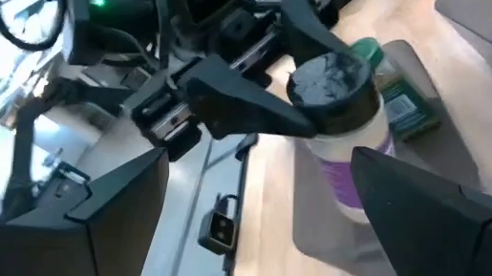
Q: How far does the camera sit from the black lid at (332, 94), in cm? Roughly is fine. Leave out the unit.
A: 15
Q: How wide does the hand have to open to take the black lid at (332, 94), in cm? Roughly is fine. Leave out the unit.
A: 4
